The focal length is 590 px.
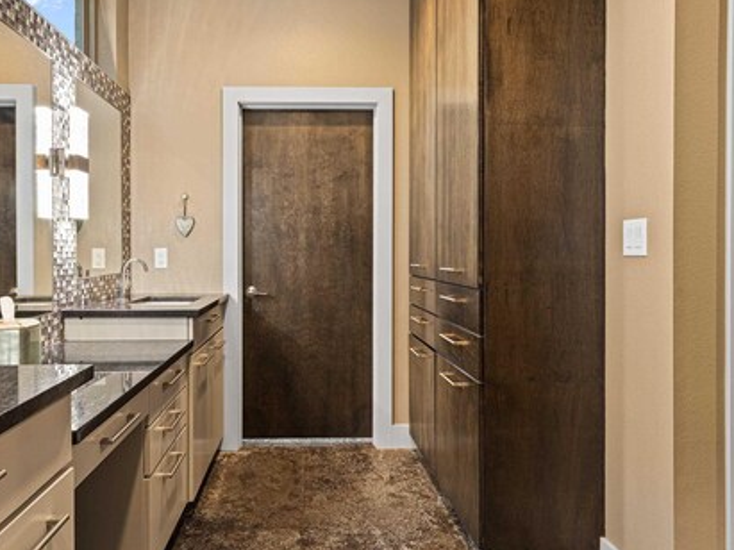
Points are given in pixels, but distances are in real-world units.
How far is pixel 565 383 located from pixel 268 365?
6.40 feet

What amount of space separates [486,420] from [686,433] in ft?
1.96

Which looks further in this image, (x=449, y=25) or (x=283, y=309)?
(x=283, y=309)

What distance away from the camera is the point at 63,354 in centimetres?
207

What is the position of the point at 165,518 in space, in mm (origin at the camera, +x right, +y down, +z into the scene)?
(-706, 848, 2011)

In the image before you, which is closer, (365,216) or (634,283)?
(634,283)

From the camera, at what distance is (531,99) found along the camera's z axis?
2057 millimetres

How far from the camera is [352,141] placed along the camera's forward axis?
3542 mm

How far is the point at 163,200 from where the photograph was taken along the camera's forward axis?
11.0 ft

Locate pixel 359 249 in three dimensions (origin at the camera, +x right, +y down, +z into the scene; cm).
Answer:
(-5, -16, 358)

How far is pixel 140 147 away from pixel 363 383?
1.94m

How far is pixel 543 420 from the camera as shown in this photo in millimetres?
2096

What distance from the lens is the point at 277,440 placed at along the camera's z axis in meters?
3.56

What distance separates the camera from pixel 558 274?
209cm

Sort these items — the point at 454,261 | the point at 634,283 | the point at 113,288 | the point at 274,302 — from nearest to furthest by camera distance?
the point at 634,283, the point at 454,261, the point at 113,288, the point at 274,302

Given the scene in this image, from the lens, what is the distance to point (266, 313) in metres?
3.55

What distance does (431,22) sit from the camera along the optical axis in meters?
2.83

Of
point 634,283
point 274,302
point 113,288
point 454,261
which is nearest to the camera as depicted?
point 634,283

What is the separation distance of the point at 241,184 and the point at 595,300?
2.15 metres

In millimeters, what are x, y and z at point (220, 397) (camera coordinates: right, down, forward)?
(-804, 666, 3155)

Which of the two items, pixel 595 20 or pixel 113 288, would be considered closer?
pixel 595 20

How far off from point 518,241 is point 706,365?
2.16ft

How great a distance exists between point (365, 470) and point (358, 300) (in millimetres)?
990
